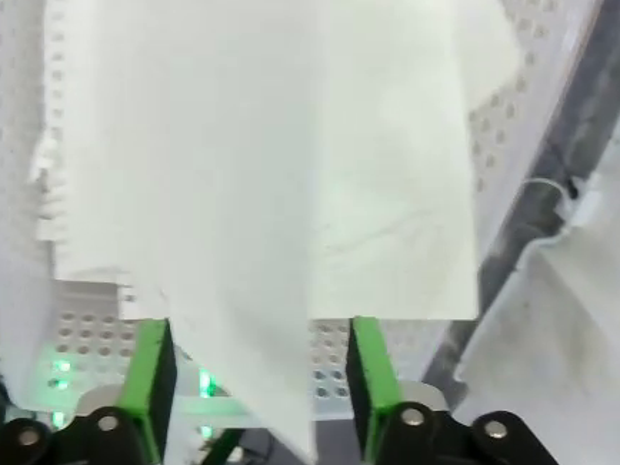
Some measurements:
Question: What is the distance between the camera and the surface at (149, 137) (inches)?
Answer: 8.5 in

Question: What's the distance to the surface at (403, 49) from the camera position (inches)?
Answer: 8.7 in

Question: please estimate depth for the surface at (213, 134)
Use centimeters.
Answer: 22.0 cm

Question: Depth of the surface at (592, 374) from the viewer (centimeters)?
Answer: 123.3 cm

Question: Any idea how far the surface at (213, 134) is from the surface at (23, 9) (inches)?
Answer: 3.8 in

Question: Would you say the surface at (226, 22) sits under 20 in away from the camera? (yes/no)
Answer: yes

